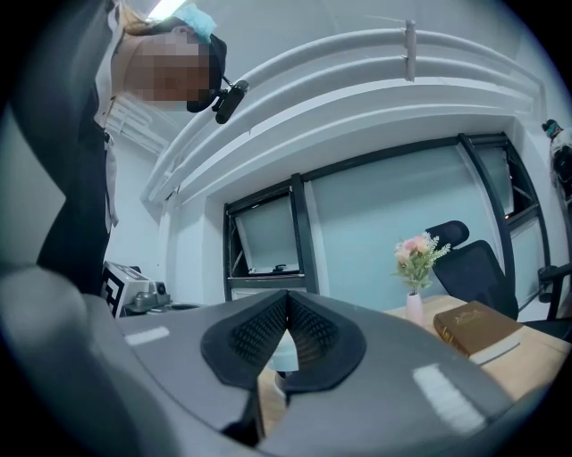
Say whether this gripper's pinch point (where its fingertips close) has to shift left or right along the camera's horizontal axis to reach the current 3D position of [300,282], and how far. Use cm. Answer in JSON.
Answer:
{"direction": "right", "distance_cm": 10.2}

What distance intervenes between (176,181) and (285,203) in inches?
49.06

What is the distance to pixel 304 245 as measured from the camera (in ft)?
3.286

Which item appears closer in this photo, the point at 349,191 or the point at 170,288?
the point at 349,191

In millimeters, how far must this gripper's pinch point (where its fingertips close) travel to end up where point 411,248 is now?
446

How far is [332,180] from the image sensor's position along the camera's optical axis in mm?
1113

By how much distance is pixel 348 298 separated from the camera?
2.878 feet

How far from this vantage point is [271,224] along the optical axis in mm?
1404

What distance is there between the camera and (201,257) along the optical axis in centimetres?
112.4

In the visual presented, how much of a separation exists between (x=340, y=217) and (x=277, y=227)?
2.066ft

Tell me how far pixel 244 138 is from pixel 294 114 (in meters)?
0.469

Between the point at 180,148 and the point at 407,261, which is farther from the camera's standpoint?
the point at 180,148

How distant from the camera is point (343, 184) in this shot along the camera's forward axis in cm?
106.4

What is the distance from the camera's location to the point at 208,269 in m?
1.157

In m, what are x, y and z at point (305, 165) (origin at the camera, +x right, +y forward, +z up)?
(0.141, 1.070, 0.509)

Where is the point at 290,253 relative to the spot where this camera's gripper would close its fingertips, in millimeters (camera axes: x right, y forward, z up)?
(32, 1211, -218)

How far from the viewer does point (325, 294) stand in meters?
0.938

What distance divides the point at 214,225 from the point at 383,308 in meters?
1.692

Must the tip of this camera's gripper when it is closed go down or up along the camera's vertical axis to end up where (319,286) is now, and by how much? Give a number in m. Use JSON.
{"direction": "down", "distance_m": 0.416}

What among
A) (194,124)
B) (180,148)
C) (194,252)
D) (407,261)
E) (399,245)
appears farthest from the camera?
(194,252)

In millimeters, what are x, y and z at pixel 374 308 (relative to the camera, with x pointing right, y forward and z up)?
(620, 776, -593)

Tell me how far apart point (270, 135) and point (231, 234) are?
1.091 meters

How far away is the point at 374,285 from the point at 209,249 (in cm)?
146.5

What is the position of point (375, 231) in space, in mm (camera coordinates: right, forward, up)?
(642, 887, -42)

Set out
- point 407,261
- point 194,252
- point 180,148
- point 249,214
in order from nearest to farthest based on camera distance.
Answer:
point 407,261 < point 180,148 < point 194,252 < point 249,214

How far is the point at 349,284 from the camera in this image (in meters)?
0.896

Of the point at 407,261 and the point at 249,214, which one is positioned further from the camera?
the point at 249,214
